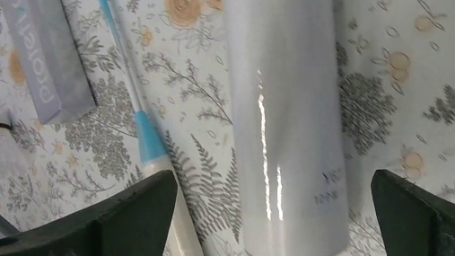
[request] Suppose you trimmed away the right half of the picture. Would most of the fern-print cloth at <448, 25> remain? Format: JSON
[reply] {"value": "no"}
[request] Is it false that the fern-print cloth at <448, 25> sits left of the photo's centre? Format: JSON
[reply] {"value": "yes"}
